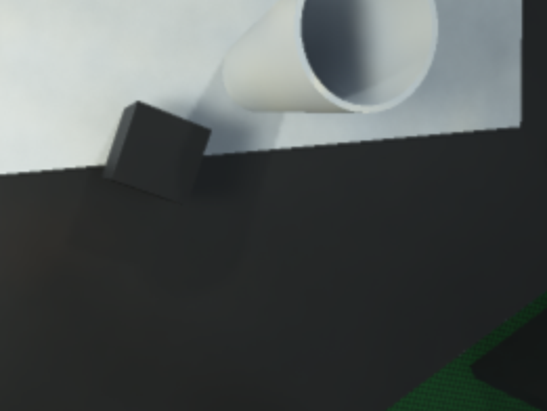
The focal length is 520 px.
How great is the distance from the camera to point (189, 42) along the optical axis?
0.32 meters

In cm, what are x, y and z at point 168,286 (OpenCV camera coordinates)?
(-6.8, 5.2, 32.9)

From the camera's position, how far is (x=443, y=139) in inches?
16.20

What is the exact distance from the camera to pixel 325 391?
1.270 ft

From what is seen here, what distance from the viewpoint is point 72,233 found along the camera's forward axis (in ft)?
0.98

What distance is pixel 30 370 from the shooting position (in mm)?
294

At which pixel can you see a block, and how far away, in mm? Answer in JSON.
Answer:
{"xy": [156, 152], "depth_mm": 274}

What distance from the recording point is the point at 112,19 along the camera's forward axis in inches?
11.80

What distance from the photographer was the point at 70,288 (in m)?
0.30

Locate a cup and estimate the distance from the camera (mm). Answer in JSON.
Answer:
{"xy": [344, 38], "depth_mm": 302}

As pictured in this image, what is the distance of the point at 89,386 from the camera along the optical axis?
12.25 inches
